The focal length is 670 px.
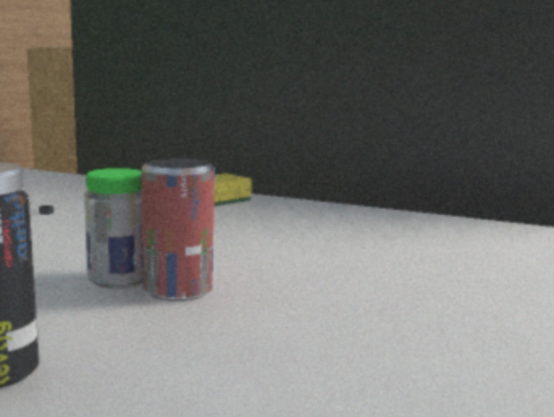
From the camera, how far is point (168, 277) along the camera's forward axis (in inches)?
23.41

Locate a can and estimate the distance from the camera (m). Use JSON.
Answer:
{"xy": [178, 228], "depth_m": 0.585}

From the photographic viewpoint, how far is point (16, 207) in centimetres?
40.6

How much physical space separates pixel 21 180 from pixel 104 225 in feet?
0.645

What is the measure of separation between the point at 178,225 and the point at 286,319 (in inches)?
4.85

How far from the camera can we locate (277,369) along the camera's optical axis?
482 millimetres

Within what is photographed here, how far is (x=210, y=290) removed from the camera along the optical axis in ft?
2.050

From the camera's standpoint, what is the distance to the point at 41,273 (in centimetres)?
65.9

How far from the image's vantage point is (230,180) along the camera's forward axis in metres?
1.024

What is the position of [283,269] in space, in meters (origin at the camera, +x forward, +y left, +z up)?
(0.715, -0.006, -0.064)

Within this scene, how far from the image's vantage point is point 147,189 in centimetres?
58.7

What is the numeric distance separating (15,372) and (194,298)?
212mm

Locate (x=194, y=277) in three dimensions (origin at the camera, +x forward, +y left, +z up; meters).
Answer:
(0.601, 0.074, -0.062)

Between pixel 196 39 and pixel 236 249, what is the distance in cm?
63.8

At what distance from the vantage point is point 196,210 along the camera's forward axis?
0.588 meters
